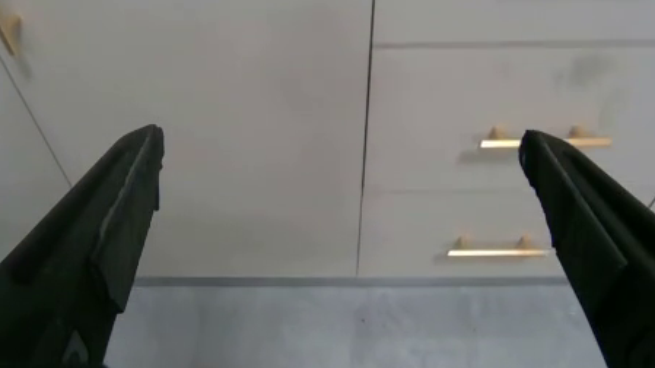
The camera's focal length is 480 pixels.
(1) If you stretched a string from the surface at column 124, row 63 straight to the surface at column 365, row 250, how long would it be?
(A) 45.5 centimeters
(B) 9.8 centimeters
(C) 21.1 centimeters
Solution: (A)
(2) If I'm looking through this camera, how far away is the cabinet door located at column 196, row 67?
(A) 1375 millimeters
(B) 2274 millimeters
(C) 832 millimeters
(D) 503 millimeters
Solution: (D)
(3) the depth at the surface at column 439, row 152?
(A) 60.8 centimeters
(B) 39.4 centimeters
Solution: (A)
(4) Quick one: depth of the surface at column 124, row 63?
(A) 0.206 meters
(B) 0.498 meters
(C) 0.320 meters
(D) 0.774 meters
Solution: (B)
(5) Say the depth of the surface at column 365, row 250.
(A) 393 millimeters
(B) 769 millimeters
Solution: (B)
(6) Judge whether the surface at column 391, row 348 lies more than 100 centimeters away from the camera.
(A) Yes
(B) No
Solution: (B)
